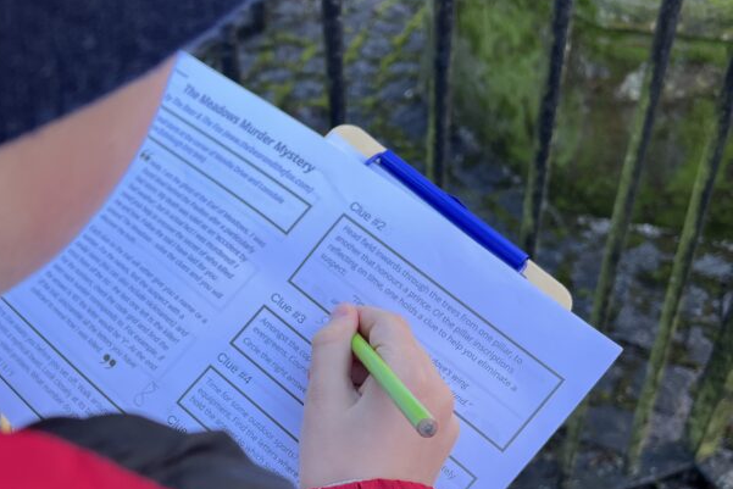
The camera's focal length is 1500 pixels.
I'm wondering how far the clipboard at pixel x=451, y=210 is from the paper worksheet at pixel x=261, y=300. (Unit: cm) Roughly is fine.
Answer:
The distance is about 9 cm.
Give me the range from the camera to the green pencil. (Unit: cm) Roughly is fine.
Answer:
The green pencil sits about 56 cm away.
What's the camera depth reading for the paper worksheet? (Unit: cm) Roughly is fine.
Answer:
Somewhere near 62 cm.
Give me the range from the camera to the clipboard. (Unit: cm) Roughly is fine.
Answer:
62 cm.
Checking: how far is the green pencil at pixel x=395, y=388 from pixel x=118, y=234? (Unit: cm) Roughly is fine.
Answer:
They're about 16 cm apart.
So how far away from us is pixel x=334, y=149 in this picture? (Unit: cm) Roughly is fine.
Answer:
It's roughly 63 cm from the lens.
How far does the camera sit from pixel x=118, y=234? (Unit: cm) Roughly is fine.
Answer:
65 cm, roughly.
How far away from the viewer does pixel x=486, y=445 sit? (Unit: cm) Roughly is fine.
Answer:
That's 60 cm.
